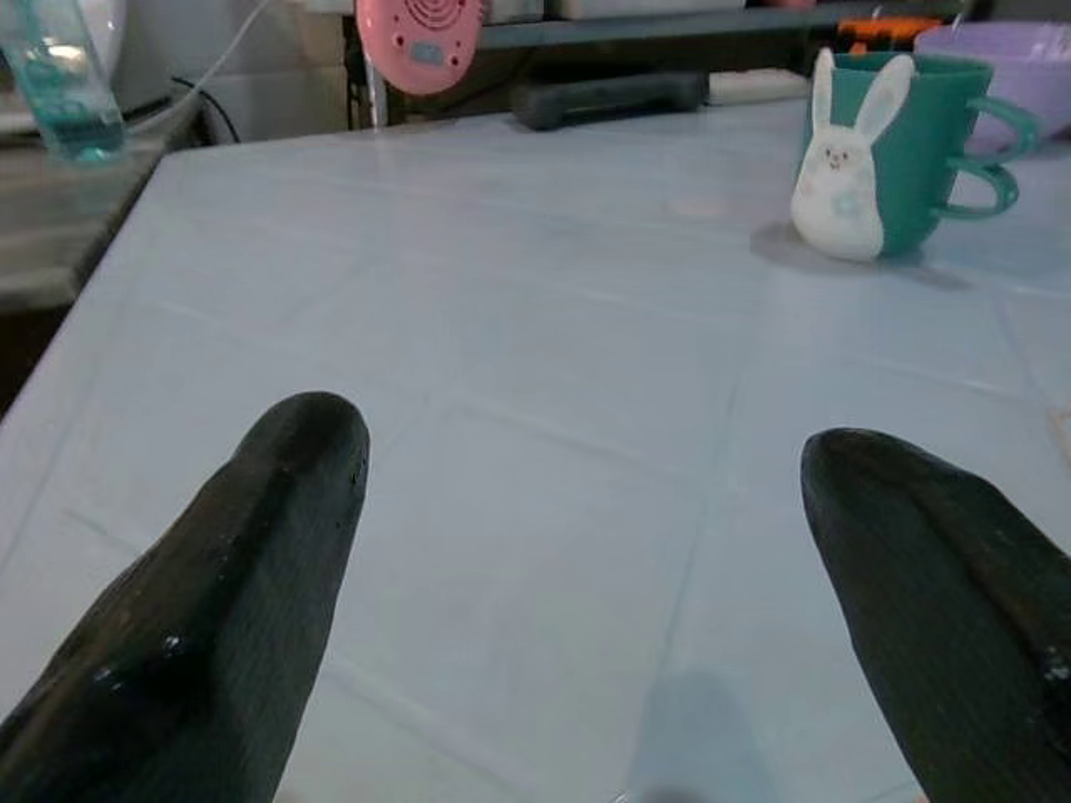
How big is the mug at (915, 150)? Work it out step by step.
Actual span ≈ 10.0 cm
Endpoints: (906, 250), (924, 56)
Span in the image = √((924 - 906)² + (250 - 56)²) = 195 px
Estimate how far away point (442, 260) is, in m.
0.378
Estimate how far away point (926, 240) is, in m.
0.376
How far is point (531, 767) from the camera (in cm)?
14.2
